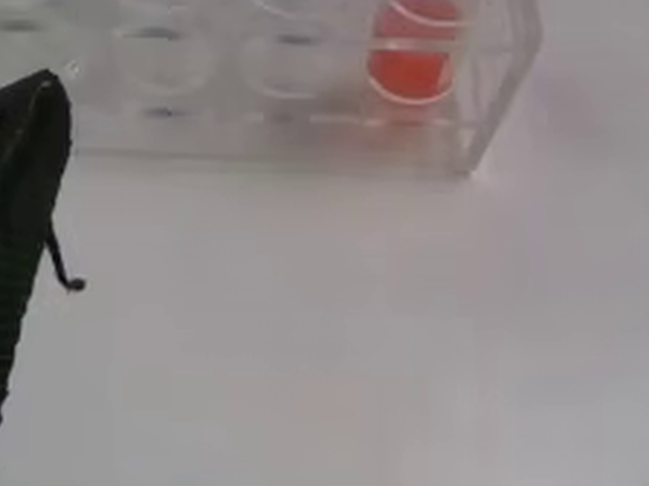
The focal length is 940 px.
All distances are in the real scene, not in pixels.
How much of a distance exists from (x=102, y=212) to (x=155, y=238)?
17 mm

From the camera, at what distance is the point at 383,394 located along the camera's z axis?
26.7cm

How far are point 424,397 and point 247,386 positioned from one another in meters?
0.05

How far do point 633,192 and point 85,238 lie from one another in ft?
0.57

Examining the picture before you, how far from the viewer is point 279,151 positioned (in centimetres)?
29.3

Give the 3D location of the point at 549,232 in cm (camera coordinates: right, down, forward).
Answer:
(7.1, -0.4, 29.4)

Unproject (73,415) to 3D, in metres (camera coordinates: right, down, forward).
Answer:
(-0.066, 0.045, 0.253)

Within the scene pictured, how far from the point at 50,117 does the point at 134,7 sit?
5.52 inches

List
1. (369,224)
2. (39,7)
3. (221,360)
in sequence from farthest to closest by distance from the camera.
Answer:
(369,224) → (221,360) → (39,7)

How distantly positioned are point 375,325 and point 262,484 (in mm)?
54

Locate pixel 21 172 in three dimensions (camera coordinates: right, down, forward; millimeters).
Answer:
(-34, -8, 104)

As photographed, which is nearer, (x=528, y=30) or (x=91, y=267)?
(x=528, y=30)

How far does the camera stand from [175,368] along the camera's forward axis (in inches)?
10.29

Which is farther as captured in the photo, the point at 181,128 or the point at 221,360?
the point at 181,128

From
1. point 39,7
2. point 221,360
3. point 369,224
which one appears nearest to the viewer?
point 39,7

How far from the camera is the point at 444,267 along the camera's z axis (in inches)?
11.21

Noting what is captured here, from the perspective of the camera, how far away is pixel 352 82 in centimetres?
27.3

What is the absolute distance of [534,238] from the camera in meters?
0.29

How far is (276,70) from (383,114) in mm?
37

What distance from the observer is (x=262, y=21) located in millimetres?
250

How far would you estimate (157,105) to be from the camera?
278mm

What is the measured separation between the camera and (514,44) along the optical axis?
0.802ft

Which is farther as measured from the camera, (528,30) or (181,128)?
(181,128)
